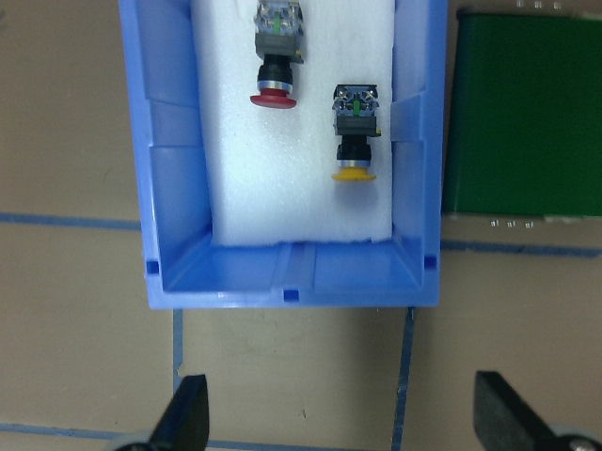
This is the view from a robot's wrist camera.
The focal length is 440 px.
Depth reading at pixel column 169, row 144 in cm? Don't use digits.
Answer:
thirty-one centimetres
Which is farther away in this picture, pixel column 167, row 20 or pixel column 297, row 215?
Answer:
pixel column 297, row 215
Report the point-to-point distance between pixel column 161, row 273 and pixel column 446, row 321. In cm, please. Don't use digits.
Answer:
twenty-nine centimetres
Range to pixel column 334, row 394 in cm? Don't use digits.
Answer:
forty-seven centimetres
